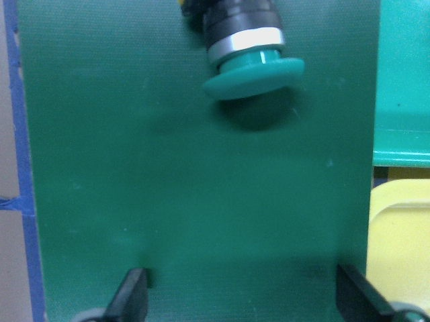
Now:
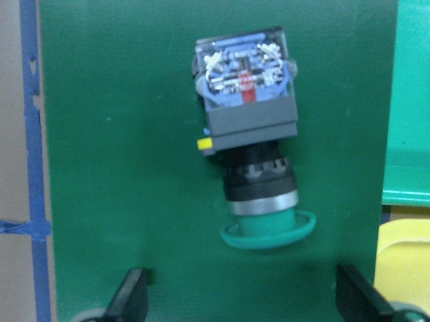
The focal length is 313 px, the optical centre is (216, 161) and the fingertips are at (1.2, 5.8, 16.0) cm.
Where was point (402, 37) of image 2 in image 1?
out of view
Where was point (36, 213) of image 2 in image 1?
[25, 188]
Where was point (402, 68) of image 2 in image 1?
[393, 28]
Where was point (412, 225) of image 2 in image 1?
[409, 186]
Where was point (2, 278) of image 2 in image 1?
out of view
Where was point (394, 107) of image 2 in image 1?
[387, 69]
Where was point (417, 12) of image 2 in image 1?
out of view
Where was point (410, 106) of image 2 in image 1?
[403, 68]
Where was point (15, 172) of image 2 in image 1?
[3, 146]
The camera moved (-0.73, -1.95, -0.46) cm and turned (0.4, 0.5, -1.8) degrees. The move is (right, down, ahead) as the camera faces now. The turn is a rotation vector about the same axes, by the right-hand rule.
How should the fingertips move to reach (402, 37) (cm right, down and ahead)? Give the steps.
In image 1: out of view, so can't triangulate
Estimated depth ~ 20.3 cm
Right of the camera = (x - centre x) * depth / focal length = (402 - 216) * 20.3 / 313 = 12.1 cm
Down from the camera = (y - centre y) * depth / focal length = (37 - 161) * 20.3 / 313 = -8.0 cm
Offset = (right, down, depth) - fingertips = (12.1, -8.0, 20.3) - (1.2, 5.8, 16.0) = (10.9, -13.8, 4.3) cm
Would the fingertips close on that exact spot? no
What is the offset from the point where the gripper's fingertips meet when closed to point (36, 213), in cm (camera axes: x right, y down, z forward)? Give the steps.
In image 1: (25, 188)
Lens distortion: small
Without the rotation = (25, 188) rotated by (-0.4, -0.5, 1.8) degrees = (20, 184)
Parallax in y = 184 - 213 = -29 px
Pixels from centre = 184 - 161 = 23 px
Depth = (focal length * move down - pixels from centre * move ahead) / parallax = (313 * (-1.95) - 23 * (-0.46)) / (-29) = (-610.35 - (-10.58)) / (-29) = -599.77 / (-29) = 20.7 cm
Right of the camera = (x - centre x) * depth / focal length = (36 - 216) * 20.7 / 313 = -11.9 cm
Down from the camera = (y - centre y) * depth / focal length = (213 - 161) * 20.7 / 313 = 3.4 cm
Offset = (right, down, depth) - fingertips = (-11.9, 3.4, 20.7) - (1.2, 5.8, 16.0) = (-13.1, -2.4, 4.7) cm
Would the fingertips close on that exact spot? no
